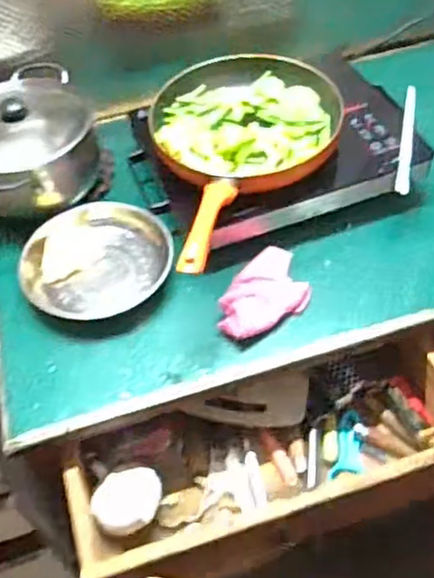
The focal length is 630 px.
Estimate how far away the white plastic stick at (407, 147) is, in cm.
94.0
